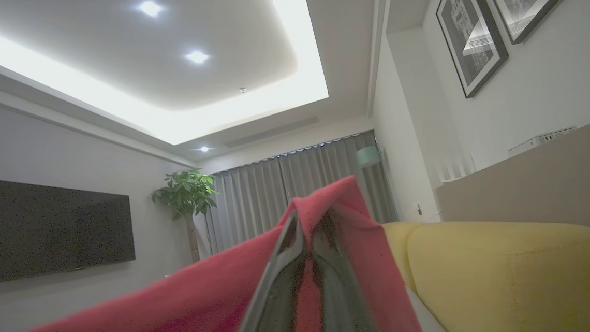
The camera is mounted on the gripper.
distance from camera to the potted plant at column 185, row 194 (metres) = 3.37
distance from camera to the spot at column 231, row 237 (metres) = 4.06
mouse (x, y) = no mouse in view
